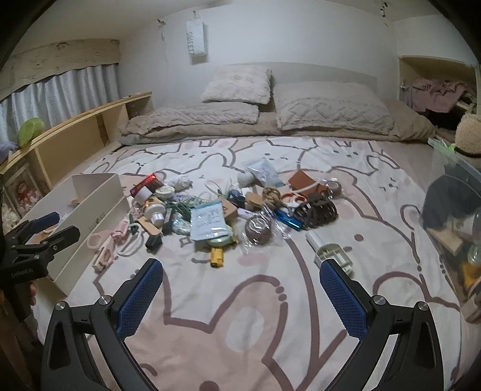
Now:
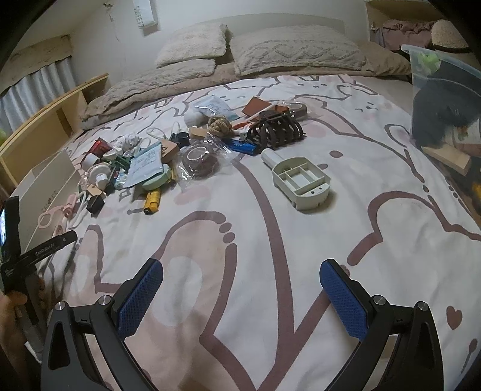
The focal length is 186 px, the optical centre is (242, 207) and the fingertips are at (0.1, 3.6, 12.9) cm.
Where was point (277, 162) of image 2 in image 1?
[318, 245]
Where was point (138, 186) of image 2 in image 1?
[204, 241]
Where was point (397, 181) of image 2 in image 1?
[398, 263]
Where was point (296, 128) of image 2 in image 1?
[333, 211]
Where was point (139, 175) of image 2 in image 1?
[205, 231]
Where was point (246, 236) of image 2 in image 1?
[294, 297]
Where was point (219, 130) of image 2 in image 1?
[274, 204]
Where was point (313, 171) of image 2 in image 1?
[342, 255]
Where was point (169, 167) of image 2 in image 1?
[231, 229]
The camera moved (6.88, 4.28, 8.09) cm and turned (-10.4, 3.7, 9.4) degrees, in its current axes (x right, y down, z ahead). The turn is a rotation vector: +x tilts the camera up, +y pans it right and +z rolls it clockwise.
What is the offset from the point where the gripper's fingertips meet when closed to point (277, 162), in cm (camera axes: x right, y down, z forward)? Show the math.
Same point in image 1: (318, 245)
Lens distortion: too large to triangulate
Estimated depth ≈ 21.7 cm
Right of the camera ≈ 4.2 cm
Down from the camera ≈ -5.4 cm
From the fingertips = (right, down, depth) - fingertips = (4.2, -5.4, 21.7) - (0.1, 3.6, 12.9) = (4.1, -9.0, 8.8) cm
Would closing now pinch that exact spot? no
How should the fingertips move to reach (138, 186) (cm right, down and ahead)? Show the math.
Same point in image 1: (204, 241)
Lens distortion: too large to triangulate
Estimated depth ≈ 23.8 cm
Right of the camera ≈ -15.0 cm
Down from the camera ≈ -2.9 cm
From the fingertips = (right, down, depth) - fingertips = (-15.0, -2.9, 23.8) - (0.1, 3.6, 12.9) = (-15.1, -6.5, 10.9) cm
Would closing now pinch that exact spot? no
